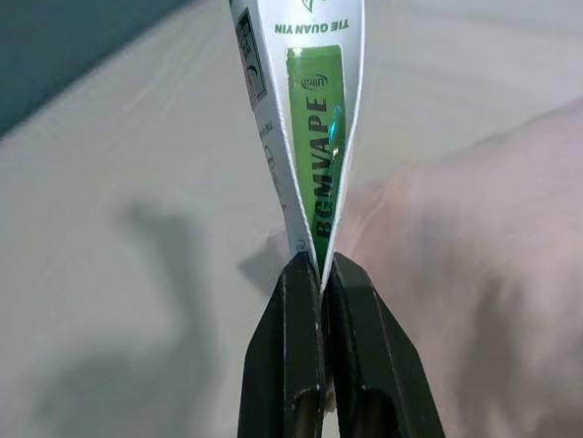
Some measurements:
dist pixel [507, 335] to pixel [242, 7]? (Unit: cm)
Around 17 centimetres.
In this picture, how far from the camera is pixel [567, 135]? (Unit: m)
About 0.23 metres.
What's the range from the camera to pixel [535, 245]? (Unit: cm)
Approximately 18 centimetres.
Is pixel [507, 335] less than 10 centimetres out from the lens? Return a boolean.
False
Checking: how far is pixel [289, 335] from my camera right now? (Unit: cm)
Looks like 7 centimetres.
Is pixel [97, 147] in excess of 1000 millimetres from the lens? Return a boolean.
False
